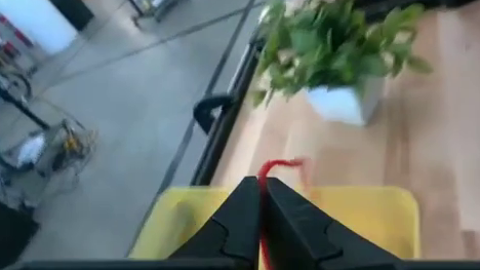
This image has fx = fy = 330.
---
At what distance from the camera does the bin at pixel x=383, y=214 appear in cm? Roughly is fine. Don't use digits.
Twenty-six centimetres.

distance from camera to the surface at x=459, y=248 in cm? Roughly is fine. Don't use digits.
Twenty-five centimetres.

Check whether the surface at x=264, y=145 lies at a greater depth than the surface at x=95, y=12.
No.

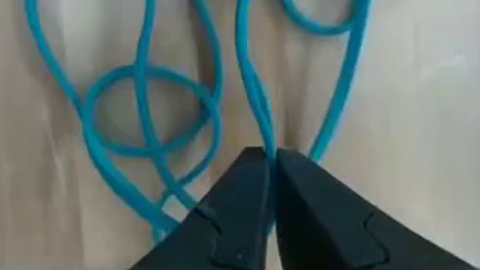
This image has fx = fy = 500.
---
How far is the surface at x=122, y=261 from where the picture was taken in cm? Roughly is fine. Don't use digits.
Thirteen centimetres.

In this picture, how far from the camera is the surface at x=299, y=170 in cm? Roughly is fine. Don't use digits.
Nine centimetres.

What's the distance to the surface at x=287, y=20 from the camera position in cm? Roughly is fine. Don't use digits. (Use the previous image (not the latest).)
Thirty-one centimetres.

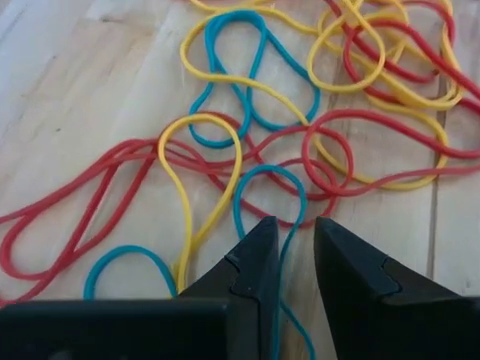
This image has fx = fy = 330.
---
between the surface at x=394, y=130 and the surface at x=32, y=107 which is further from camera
The surface at x=32, y=107.

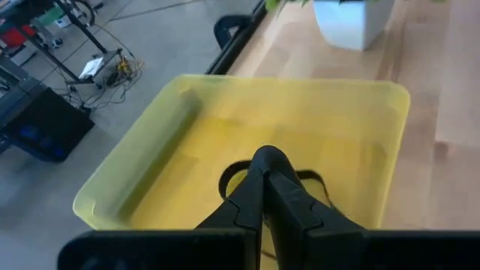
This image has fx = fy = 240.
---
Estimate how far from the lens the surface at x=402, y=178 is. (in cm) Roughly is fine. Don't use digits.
Nineteen centimetres.

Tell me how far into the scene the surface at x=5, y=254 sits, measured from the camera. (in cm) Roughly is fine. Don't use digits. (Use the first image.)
Two hundred two centimetres.

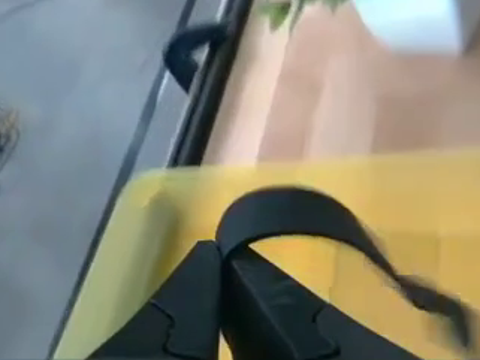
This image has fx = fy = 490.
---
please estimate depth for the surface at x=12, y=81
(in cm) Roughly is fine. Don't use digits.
Two hundred eighty-one centimetres.

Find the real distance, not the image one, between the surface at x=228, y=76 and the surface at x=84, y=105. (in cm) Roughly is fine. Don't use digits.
One hundred ninety-three centimetres.

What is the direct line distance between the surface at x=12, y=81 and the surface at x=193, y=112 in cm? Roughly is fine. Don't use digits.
Two hundred eighty-one centimetres.

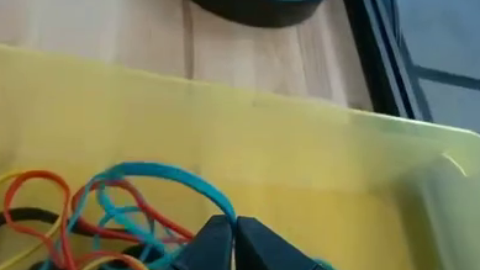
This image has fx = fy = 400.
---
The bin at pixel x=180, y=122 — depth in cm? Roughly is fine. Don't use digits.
Eighteen centimetres.

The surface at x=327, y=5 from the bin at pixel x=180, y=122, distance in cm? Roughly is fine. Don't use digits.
Twenty-one centimetres.

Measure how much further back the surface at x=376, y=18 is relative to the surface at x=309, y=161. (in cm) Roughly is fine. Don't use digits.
Eleven centimetres.

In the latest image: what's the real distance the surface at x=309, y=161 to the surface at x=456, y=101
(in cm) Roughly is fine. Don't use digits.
One hundred eighty-two centimetres.

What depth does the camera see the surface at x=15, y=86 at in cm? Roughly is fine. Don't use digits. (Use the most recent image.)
Fifteen centimetres.

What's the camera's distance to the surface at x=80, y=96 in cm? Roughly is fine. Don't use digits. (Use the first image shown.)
Three hundred fifty-two centimetres.

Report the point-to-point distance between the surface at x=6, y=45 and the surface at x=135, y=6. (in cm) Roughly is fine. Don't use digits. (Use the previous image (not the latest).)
One hundred twenty-nine centimetres.

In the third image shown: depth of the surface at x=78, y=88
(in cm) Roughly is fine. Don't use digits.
Fifteen centimetres.

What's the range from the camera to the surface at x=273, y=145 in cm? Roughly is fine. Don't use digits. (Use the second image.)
Thirteen centimetres.

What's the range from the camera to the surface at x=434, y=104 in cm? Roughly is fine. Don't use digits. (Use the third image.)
Twelve centimetres.

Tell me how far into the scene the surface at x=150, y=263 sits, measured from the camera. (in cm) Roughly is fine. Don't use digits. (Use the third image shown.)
Twelve centimetres.

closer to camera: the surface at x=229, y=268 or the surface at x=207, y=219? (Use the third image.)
The surface at x=229, y=268.

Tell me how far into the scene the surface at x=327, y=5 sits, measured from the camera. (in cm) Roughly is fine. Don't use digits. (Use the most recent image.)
Thirty-four centimetres.

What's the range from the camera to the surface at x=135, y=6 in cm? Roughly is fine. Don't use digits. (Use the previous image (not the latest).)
Two hundred forty-nine centimetres.

